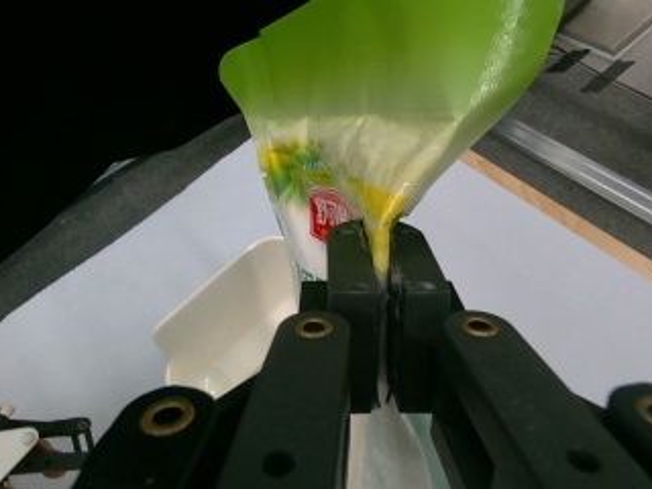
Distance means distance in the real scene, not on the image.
Query: how far point 604,178 from point 265,263
Roughly is fine. Say it as you would aloud.
Result: One hundred twenty-one centimetres.
Query: Find the distance between point 604,178 and the camera. Roughly is fine. Say it as you would aloud.
Result: One hundred twenty-one centimetres.
Query: If I'm looking through this camera, how far away is point 606,465? Roughly is fine. Say it as you would aloud.
Result: Five centimetres.
Query: How far is point 92,353 from where the picture was taken? Roughly is fine. Say it as you would aloud.
Result: Forty-three centimetres.
Query: What's the range from the camera to point 157,274? Roughly is fine. Say it as you would aloud.
Result: Forty-six centimetres.
Query: Quick one: point 265,263 or point 545,137, which is farther out from the camera?
Result: Point 545,137.
Query: Give me the depth of point 624,184. Roughly is fine. Say it as you would aloud.
Result: One hundred nineteen centimetres.
Query: Determine the distance from point 92,353 to point 545,137. Roughly is fine. Say it as you would aloud.
Result: One hundred thirty-four centimetres.
